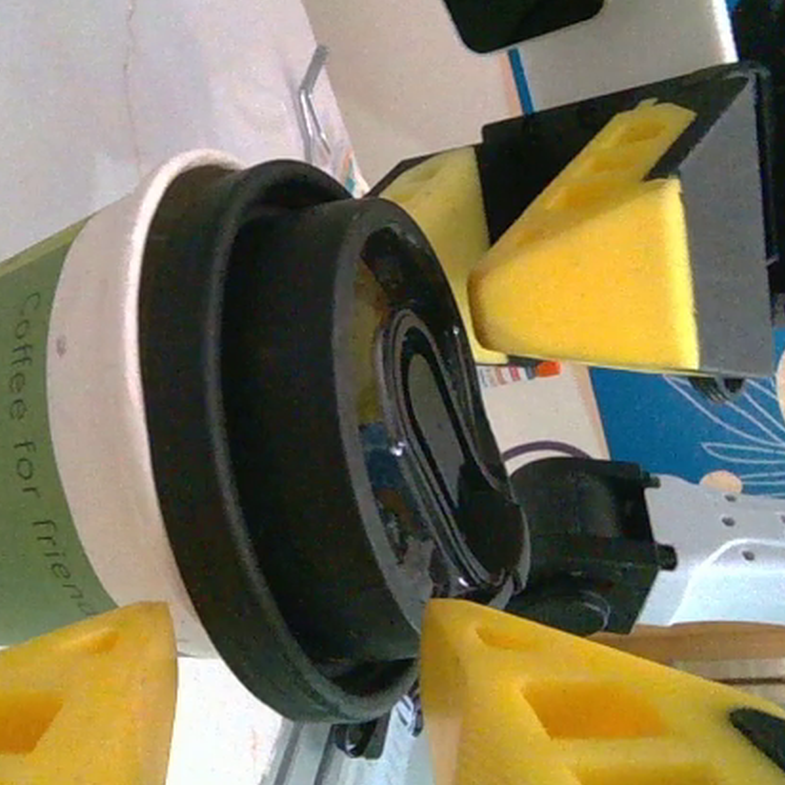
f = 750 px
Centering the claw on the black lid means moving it zero centimetres right and two centimetres up.
